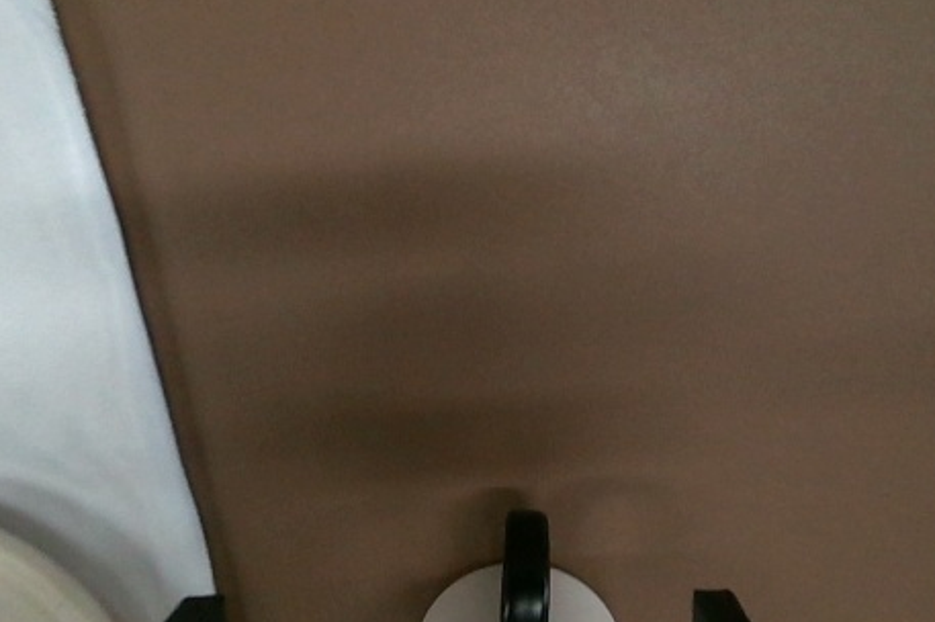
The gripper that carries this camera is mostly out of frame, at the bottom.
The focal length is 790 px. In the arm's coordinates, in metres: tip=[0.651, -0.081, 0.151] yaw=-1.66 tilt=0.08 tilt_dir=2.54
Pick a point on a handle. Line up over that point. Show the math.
Handle: at (522, 616)
Spot straight below the gripper: (497, 390)
Offset right in the image ≈ 0.010 m
Offset up in the image ≈ -0.060 m
Image right, in the arm's axes = (cos(yaw), sin(yaw)) = (cos(-1.66), sin(-1.66)) = (-0.089, -0.996)
Image up, in the arm's axes = (-sin(yaw), cos(yaw)) = (0.996, -0.089)
Move = offset right × image right + offset up × image up = 0.010 × (-0.089, -0.996) + (-0.060) × (0.996, -0.089) = (-0.061, -0.005) m
Target = tip + move = (0.651, -0.081) + (-0.061, -0.005) = (0.590, -0.086) m
Distance to move = √((-0.061)² + (-0.005)²) = 0.061 m
Already lined up (within 0.02 m)? 0.061 ≥ 0.02, so no
